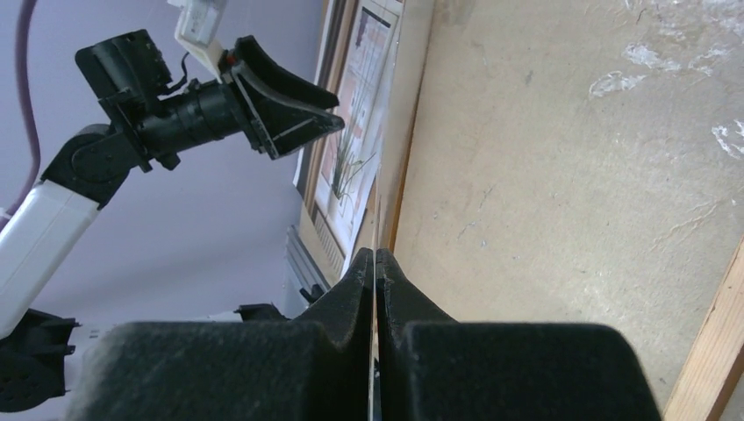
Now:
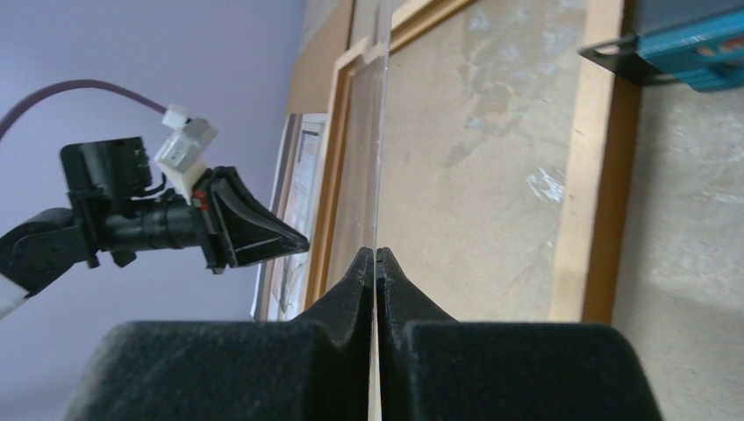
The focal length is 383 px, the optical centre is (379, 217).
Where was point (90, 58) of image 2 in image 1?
out of view
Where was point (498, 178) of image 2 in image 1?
[669, 123]
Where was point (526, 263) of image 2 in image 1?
[696, 216]
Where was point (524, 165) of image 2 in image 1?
[712, 114]
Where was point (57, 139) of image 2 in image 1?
[77, 28]
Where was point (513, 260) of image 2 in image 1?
[678, 210]
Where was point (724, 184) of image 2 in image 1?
out of view
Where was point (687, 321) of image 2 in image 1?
out of view
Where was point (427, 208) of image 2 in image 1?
[557, 140]
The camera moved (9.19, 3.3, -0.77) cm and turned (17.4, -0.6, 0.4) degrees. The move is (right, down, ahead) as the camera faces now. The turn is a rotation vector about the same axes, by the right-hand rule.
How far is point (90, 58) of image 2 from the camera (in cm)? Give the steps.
Same point in image 1: out of view, so can't triangulate
Estimated depth ≈ 61.5 cm
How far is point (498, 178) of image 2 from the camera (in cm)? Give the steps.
Same point in image 1: (669, 123)
Lens distortion: small
With the camera's turn undone = (669, 123) rotated by (-17.4, 0.6, -0.4) degrees = (667, 239)
Parallax in x = 667 - 498 = 169 px
Pixels from centre = 667 - 379 = 288 px
Depth = (focal length × move right - pixels from centre × move ahead) / parallax = (383 × 9.19 - 288 × (-0.77)) / 169 = (3519.77 - (-221.76)) / 169 = 3741.53 / 169 = 22.1 cm
